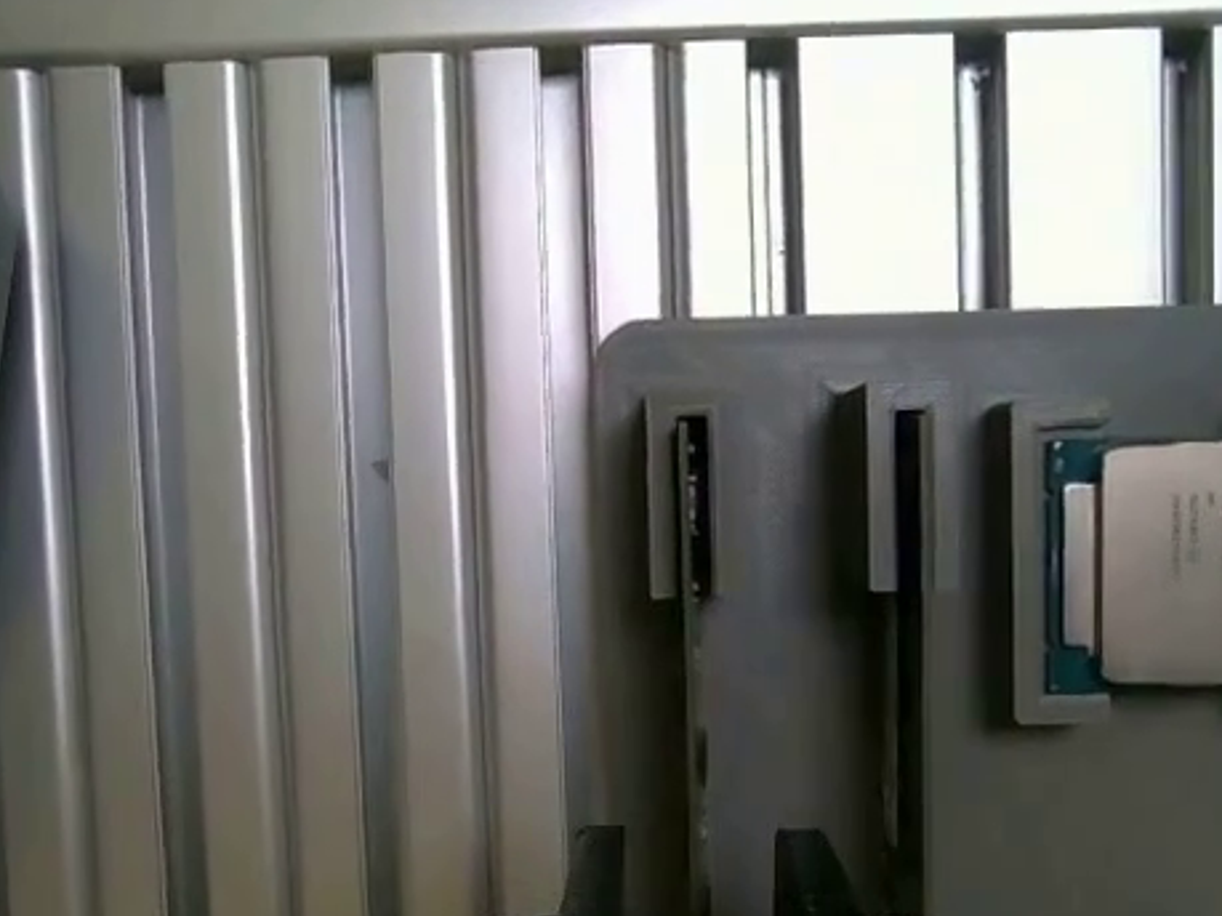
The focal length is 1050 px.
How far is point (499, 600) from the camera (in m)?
0.207
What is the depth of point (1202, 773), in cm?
19.9
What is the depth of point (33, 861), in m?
0.207
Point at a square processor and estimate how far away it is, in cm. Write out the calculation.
Position in the image: (1194, 549)
Edges: (1192, 442), (1198, 685)
Size in pixels = √((1198 - 1192)² + (685 - 442)²) = 243 px
Actual size ≈ 4.3 cm
Depth = focal length × actual size / size in pixels = 1050 × 4.3 / 243 = 18.6 cm
